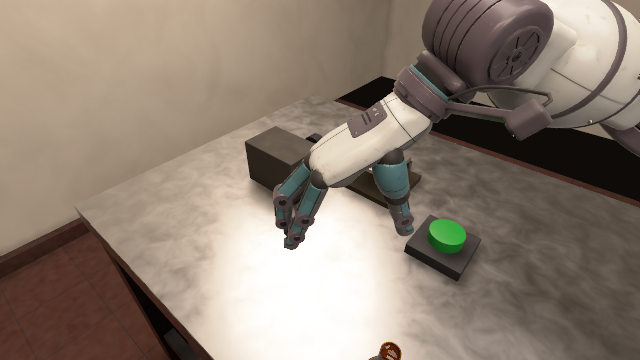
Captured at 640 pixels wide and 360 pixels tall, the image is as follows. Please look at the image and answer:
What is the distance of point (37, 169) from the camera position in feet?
5.499

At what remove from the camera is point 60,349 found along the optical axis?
142.1 cm

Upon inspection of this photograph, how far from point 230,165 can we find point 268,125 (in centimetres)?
28.2

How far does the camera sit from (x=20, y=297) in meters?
1.616

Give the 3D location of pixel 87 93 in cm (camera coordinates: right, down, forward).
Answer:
(-120.8, -44.9, 171.3)

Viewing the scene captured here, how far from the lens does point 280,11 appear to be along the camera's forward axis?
8.102 feet

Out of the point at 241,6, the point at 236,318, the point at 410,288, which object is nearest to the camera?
the point at 236,318

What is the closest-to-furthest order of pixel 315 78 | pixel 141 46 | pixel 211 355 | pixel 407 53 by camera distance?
pixel 211 355, pixel 141 46, pixel 315 78, pixel 407 53

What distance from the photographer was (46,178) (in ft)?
5.652

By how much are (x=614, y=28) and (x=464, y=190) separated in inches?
27.27

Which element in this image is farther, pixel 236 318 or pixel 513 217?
pixel 513 217

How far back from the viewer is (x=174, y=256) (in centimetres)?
76.0

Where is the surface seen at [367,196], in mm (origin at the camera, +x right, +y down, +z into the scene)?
(133, 46, 922)

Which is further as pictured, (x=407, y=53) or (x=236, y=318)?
(x=407, y=53)

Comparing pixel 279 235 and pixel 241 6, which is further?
pixel 241 6

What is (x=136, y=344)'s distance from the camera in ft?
4.728

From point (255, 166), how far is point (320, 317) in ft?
1.533

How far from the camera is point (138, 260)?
75.0cm

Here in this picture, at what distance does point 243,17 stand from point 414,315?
2.222 metres

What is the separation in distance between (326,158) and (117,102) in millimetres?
1938

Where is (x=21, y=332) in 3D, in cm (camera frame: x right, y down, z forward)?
(-133.8, 68.3, 147.8)

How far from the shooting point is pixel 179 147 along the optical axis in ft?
7.429

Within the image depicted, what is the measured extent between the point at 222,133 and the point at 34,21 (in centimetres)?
122.4
